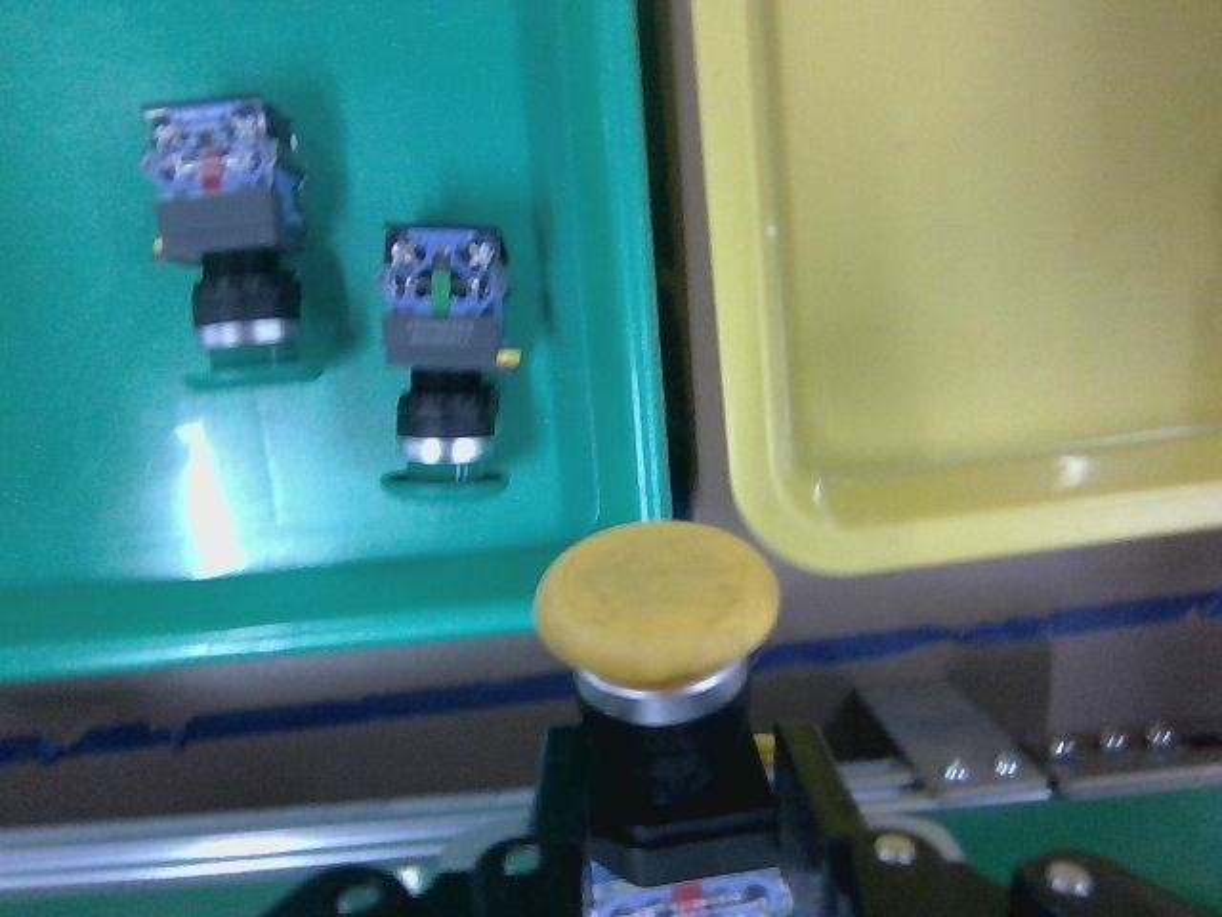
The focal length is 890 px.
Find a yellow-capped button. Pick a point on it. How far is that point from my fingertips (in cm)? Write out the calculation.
Where the fingertips would meet: at (680, 778), depth ≈ 16.0 cm
Yellow-capped button: at (652, 606), depth ≈ 14.0 cm
Ahead = object depth − fingertip depth = 14.0 − 16.0 = -2.0 cm
Right of the fingertips ≈ -0.6 cm
Down from the fingertips ≈ -3.4 cm
Distance = √(ahead² + right² + down²) = √((-2.0)² + (-0.6)² + (-3.4)²) = 4.0 cm
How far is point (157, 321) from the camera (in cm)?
31.0
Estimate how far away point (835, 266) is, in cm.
31.7
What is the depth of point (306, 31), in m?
0.300
